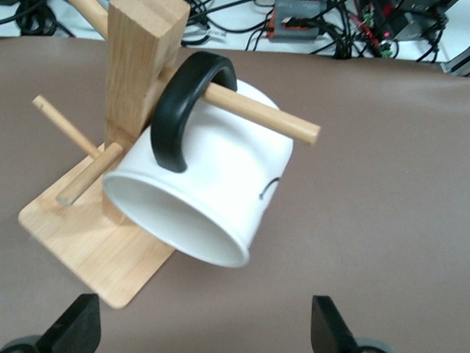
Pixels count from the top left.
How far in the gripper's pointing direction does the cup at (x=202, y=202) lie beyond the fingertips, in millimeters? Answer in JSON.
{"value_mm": 14}

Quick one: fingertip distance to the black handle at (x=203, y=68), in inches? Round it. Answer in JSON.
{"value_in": 4}

